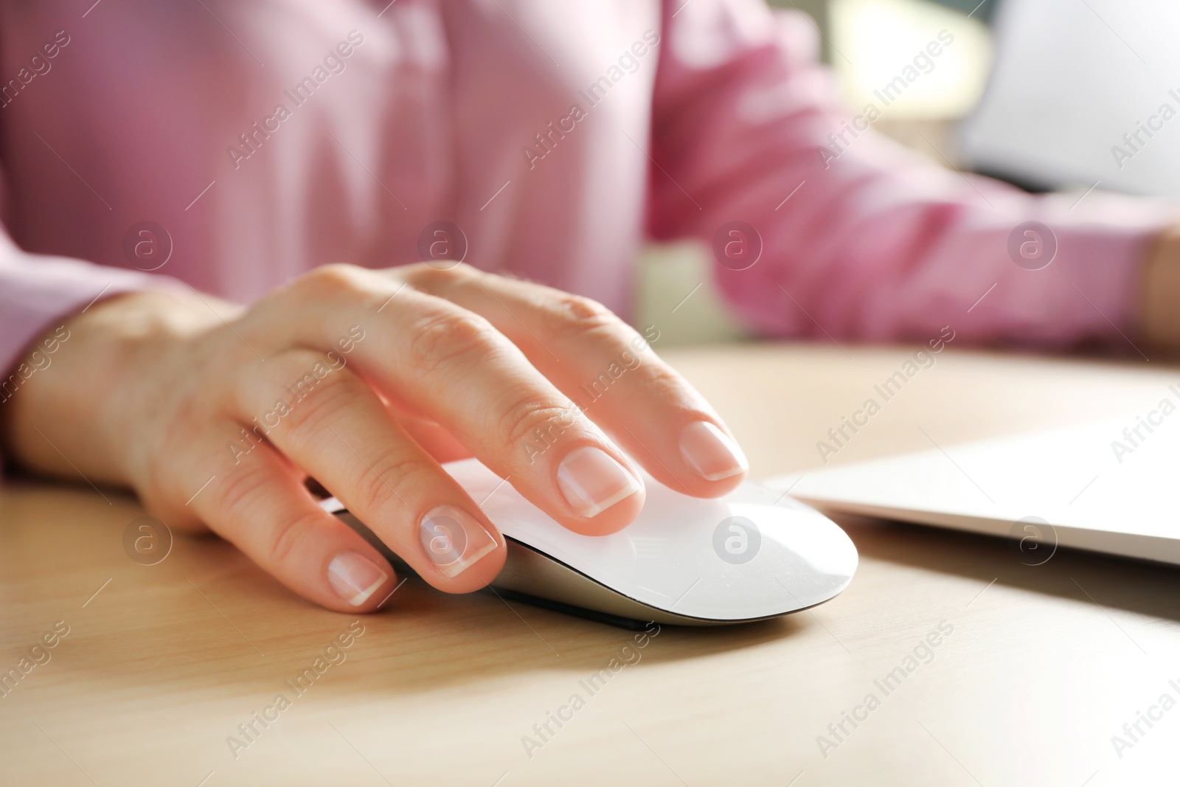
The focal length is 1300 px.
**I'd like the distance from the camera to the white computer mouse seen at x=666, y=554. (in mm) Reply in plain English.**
The white computer mouse seen at x=666, y=554 sits 241 mm from the camera.

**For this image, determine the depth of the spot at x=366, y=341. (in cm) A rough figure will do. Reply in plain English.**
The z-distance from the camera to the spot at x=366, y=341 is 29 cm.

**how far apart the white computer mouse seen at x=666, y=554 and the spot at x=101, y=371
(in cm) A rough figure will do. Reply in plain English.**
The real-world distance between the white computer mouse seen at x=666, y=554 and the spot at x=101, y=371 is approximately 18 cm.

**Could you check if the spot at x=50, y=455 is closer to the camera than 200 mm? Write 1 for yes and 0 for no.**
0

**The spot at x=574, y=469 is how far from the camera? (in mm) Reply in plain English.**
The spot at x=574, y=469 has a depth from the camera of 248 mm.

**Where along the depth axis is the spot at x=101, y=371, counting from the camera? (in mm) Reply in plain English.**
The camera is separated from the spot at x=101, y=371 by 340 mm.

